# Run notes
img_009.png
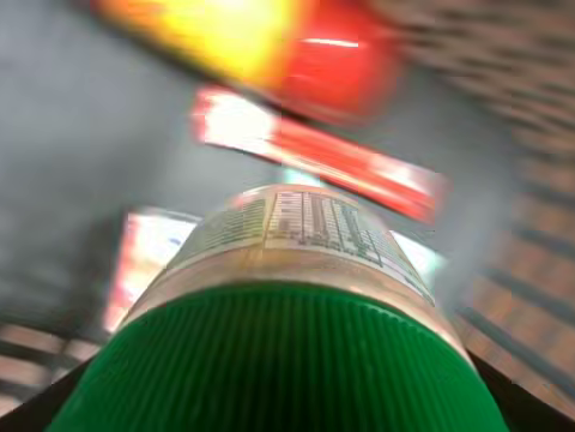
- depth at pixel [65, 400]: 0.061 meters
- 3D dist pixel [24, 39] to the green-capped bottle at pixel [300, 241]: 0.196 meters
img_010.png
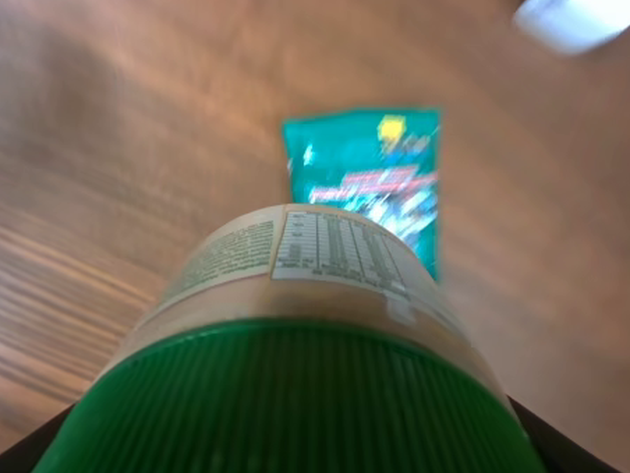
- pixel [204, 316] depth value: 0.069 meters
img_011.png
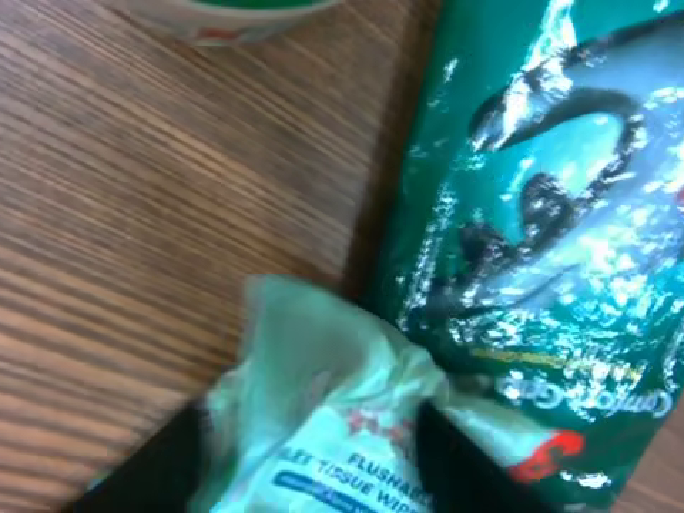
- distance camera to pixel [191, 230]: 0.126 meters
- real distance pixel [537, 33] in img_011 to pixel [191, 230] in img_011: 0.105 meters
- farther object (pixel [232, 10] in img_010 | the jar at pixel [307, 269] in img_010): pixel [232, 10] in img_010
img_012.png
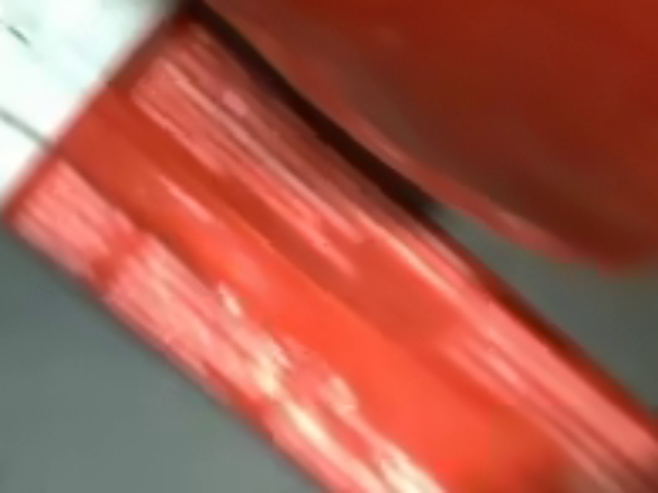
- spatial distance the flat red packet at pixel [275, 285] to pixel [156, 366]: 0.020 meters
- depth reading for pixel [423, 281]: 0.105 meters
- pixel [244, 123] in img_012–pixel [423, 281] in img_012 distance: 0.023 meters
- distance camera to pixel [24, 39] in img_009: 0.188 meters
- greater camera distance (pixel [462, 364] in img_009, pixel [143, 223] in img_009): pixel [143, 223] in img_009
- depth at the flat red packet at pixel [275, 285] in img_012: 0.103 meters
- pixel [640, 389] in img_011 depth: 0.153 meters
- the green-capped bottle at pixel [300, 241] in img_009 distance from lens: 0.078 meters
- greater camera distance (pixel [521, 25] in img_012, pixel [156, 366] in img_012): pixel [156, 366] in img_012
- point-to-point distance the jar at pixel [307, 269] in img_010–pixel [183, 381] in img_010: 0.030 meters
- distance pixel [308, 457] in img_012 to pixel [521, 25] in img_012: 0.061 meters
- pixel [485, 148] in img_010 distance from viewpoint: 0.434 meters
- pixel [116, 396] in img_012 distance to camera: 0.116 meters
